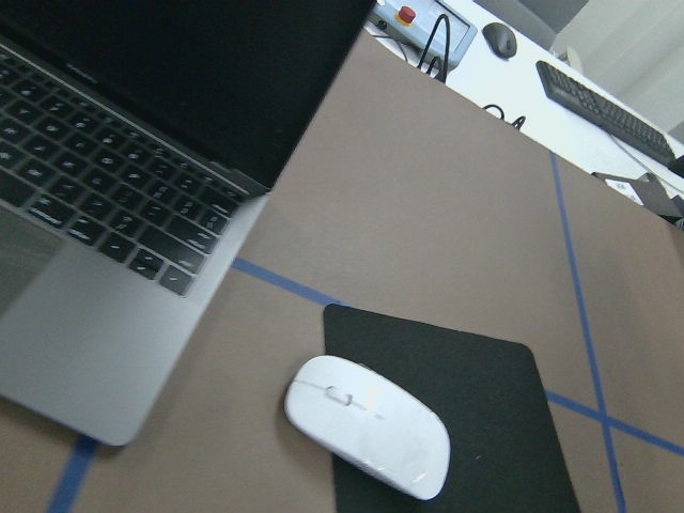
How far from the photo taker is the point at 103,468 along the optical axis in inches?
9.55

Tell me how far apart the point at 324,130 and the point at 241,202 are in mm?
141

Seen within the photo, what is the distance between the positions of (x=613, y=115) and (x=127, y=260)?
3.875ft

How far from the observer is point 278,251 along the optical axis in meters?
0.36

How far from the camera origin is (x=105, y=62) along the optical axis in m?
0.33

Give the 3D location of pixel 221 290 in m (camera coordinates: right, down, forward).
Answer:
(-0.079, 0.021, 0.324)

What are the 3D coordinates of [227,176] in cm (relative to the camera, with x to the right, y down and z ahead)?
(-8.4, -6.0, 36.5)

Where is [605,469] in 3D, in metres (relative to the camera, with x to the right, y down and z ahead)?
(0.215, 0.172, 0.403)

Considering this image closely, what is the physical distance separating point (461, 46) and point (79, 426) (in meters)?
0.90

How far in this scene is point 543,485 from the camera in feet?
1.20

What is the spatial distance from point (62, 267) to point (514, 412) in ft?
1.09

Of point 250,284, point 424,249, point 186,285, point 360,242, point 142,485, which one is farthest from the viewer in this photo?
point 424,249

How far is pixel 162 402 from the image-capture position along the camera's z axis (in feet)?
0.89

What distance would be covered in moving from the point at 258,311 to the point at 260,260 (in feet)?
0.13

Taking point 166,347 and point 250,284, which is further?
point 250,284

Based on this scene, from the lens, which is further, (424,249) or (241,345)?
(424,249)

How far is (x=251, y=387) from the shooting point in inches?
11.83

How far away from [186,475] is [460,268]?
288 millimetres

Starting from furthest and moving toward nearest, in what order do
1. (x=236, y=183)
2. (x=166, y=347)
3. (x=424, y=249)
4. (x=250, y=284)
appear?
1. (x=424, y=249)
2. (x=236, y=183)
3. (x=250, y=284)
4. (x=166, y=347)

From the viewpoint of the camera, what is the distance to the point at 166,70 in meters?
0.32

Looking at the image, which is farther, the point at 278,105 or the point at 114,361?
the point at 278,105

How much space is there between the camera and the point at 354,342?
0.35 meters

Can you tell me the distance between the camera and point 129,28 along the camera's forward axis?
31.0 centimetres
